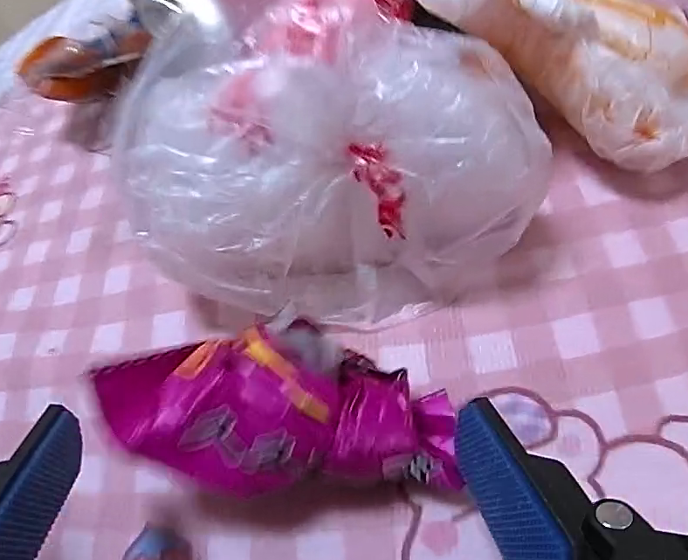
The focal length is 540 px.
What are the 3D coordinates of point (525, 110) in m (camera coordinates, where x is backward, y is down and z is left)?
(-0.125, -0.041, -0.046)

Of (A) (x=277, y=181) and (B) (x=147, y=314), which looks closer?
(A) (x=277, y=181)

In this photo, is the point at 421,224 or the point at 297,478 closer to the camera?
the point at 297,478

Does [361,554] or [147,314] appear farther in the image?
[147,314]

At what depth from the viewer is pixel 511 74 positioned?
127 mm

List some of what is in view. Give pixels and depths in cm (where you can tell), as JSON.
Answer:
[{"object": "magenta wrapper", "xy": [265, 424], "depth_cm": 10.8}, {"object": "clear plastic bag", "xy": [326, 162]}, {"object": "orange-white bag", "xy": [597, 48], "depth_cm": 13.9}]

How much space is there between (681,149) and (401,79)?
0.096 m

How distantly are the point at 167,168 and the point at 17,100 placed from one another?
248 mm

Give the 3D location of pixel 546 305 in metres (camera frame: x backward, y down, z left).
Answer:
(-0.144, 0.007, -0.057)

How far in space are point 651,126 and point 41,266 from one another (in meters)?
0.230

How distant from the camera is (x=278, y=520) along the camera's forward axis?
12.5 cm

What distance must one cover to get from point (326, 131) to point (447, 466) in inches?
3.35

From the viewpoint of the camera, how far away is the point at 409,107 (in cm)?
12.5

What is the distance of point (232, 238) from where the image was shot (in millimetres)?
135

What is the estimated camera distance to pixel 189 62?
13.4cm

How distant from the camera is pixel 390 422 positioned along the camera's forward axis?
0.369 feet

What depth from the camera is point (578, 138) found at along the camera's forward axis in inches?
6.91

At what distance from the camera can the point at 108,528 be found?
0.130 metres
